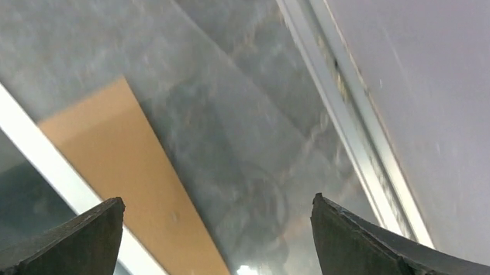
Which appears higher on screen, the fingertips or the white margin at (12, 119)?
the white margin at (12, 119)

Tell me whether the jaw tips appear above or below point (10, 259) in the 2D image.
above

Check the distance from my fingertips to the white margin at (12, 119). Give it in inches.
5.5 inches

